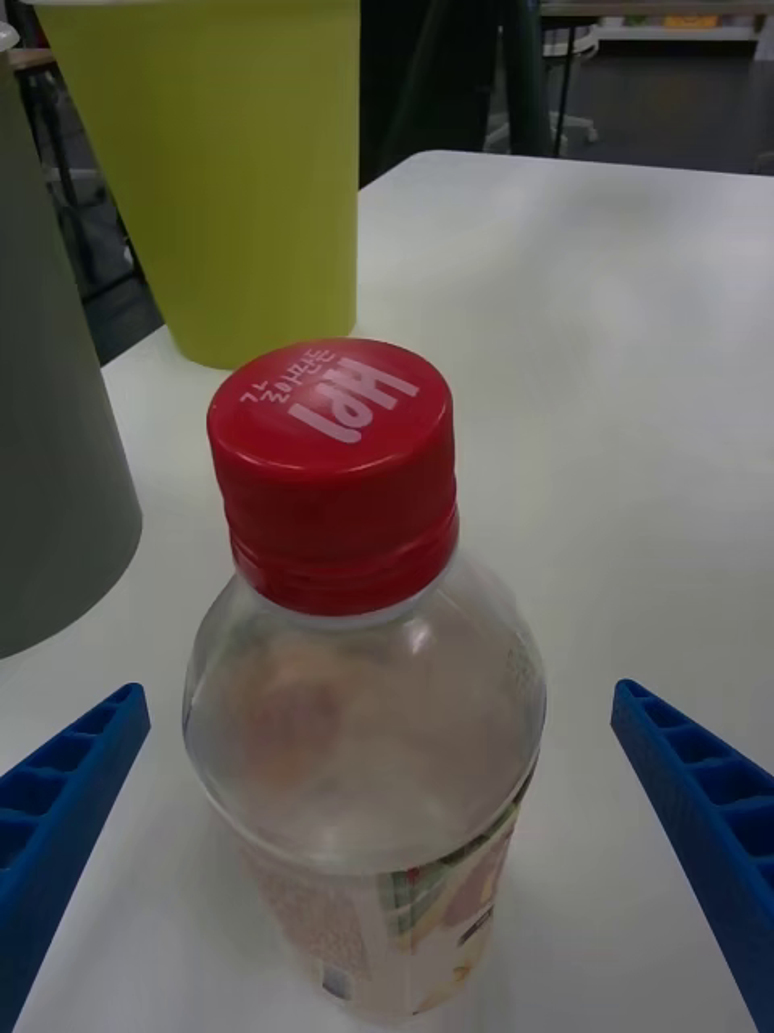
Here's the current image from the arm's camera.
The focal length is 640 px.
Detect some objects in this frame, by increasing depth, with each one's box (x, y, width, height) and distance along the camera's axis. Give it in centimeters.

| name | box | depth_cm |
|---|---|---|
| clear plastic bottle | [184, 339, 361, 681] | 9.6 |
| gray cup | [0, 53, 142, 604] | 30.1 |
| yellow-green cup | [37, 0, 323, 368] | 37.0 |

